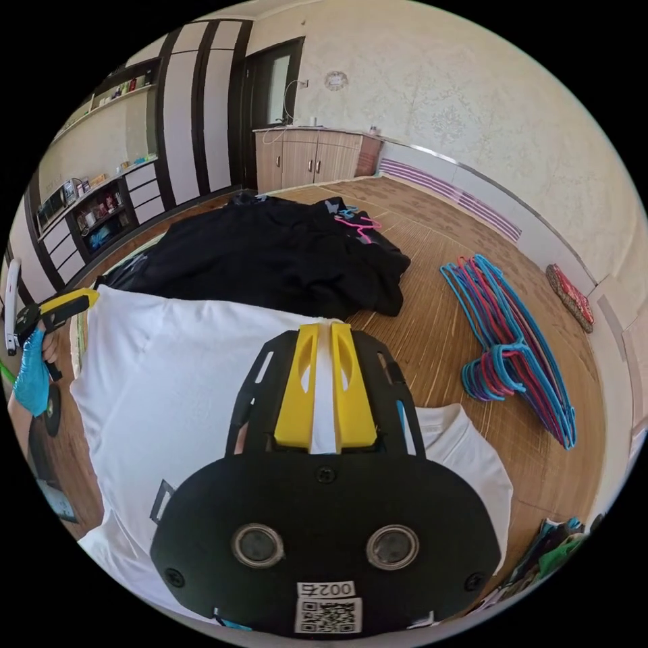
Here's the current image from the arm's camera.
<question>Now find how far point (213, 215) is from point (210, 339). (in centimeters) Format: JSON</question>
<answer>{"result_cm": 41.2}</answer>
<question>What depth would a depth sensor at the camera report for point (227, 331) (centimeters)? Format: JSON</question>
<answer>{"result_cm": 20.4}</answer>
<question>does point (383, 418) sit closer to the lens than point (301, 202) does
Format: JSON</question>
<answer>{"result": true}</answer>
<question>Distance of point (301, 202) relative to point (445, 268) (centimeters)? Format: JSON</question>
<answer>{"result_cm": 49.1}</answer>
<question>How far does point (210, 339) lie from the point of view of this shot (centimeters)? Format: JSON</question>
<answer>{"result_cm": 19.6}</answer>
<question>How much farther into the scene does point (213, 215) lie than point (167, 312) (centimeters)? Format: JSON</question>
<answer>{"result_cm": 19.8}</answer>
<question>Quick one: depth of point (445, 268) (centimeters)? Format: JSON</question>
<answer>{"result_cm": 40.2}</answer>
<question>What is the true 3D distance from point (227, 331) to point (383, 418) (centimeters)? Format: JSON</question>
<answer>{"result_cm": 19.8}</answer>
